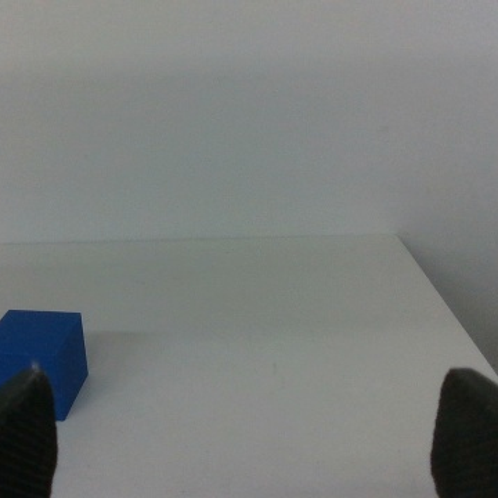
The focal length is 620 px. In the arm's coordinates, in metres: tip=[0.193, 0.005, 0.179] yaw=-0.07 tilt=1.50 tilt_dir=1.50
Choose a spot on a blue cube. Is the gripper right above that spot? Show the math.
Blue cube: pixel (35, 336)
Spot straight below the gripper: below the image
Offset right in the image ≈ -0.116 m
Offset up in the image ≈ 0.241 m
Image right, in the arm's axes = (cos(yaw), sin(yaw)) = (cos(-0.07), sin(-0.07)) = (0.998, -0.070)
Image up, in the arm's axes = (-sin(yaw), cos(yaw)) = (0.070, 0.998)
Move = offset right · image right + offset up · image up = -0.116 · (0.998, -0.070) + 0.241 · (0.070, 0.998) = (-0.099, 0.249) m
Target = tip + move = (0.193, 0.005) + (-0.099, 0.249) = (0.094, 0.254) m
Distance to move = √((-0.099)² + 0.249²) = 0.268 m
Lined up (within 0.02 m)? 0.268 ≥ 0.02, so no
